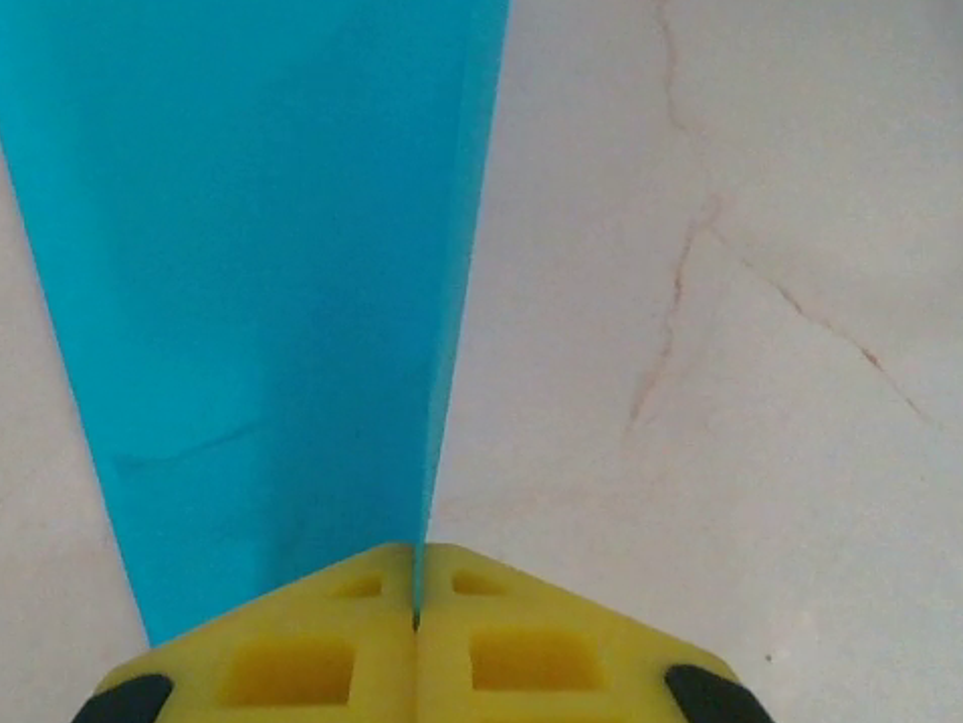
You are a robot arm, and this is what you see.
What do the fingertips have to move, sideways, up/down and forward/back, to reach the paper plane near x=243, y=213? (Unit: inches) Say it as you would aloud.
One inch to the left, one inch up, two inches forward.
